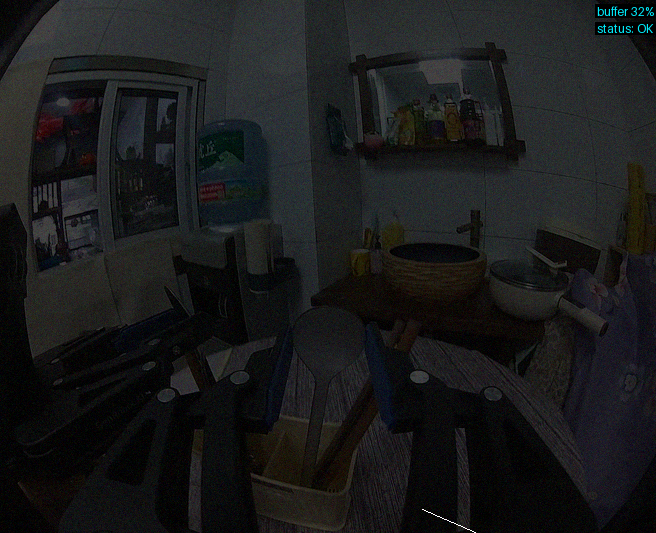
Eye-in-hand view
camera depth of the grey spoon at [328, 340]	0.117 m.
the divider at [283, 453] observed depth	0.192 m.
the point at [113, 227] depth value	0.681 m.
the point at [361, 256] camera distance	1.074 m.
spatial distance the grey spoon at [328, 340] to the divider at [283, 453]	0.170 m.
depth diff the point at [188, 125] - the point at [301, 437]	0.670 m.
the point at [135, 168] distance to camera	0.761 m.
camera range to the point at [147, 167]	0.807 m.
